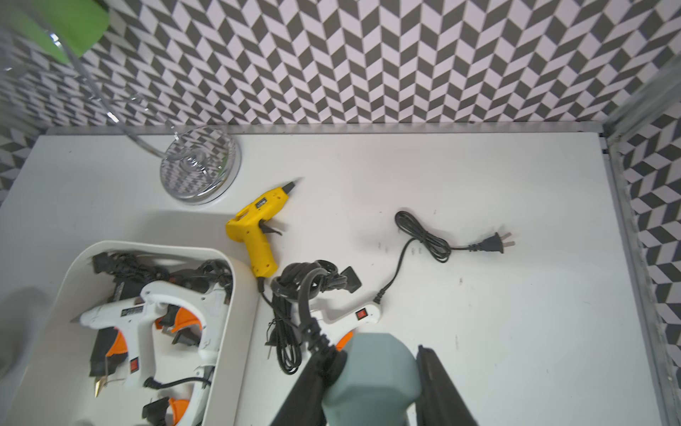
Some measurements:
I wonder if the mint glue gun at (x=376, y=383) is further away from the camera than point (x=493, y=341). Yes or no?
No
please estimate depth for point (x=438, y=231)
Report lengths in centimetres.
Roughly 36.9 cm
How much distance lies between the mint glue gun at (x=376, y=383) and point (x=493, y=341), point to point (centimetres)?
Roughly 32.3 cm
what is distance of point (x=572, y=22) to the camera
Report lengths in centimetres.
Roughly 27.5 cm
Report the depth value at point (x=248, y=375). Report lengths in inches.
Roughly 13.0 in
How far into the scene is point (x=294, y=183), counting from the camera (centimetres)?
Roughly 42.6 cm
